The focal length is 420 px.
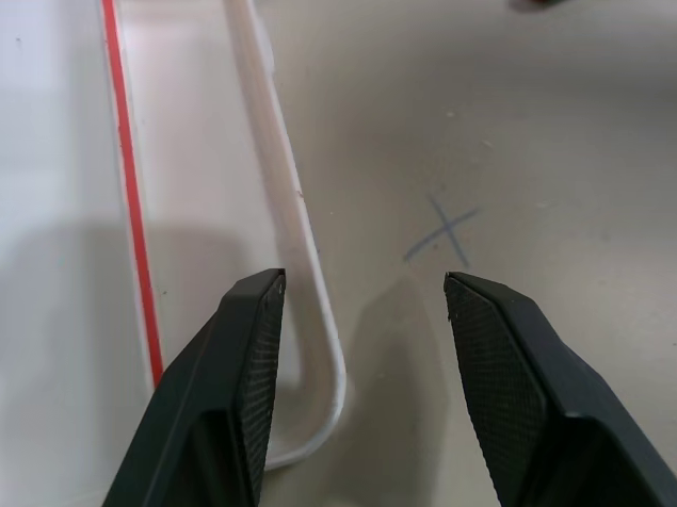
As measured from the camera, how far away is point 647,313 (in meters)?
0.12

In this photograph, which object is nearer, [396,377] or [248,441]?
[248,441]

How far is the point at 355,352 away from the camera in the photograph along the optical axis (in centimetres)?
10.4

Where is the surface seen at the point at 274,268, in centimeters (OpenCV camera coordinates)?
(-1.4, 0.3, 9.1)

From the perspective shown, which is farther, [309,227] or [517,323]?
[309,227]

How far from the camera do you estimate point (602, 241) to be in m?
0.12

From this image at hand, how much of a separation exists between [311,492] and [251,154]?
93 mm

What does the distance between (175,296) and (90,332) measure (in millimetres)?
22

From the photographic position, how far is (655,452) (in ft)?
0.19

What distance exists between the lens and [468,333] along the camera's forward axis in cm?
9.1

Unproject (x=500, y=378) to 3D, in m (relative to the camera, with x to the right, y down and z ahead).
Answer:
(0.028, 0.022, 0.072)

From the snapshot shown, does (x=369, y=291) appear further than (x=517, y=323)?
Yes

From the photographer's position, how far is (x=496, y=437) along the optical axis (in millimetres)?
74

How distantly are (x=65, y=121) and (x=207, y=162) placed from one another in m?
0.05

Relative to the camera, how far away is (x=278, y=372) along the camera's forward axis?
10.2 centimetres

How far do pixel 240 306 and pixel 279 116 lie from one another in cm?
7.8

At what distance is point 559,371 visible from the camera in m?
0.06

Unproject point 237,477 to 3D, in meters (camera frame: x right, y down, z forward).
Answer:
(-0.016, 0.035, 0.065)

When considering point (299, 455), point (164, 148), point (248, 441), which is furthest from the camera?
point (164, 148)

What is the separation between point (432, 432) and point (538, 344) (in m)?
0.04

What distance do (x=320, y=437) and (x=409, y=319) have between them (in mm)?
36

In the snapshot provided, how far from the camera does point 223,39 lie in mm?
149

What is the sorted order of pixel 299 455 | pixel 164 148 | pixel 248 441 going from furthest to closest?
pixel 164 148, pixel 299 455, pixel 248 441
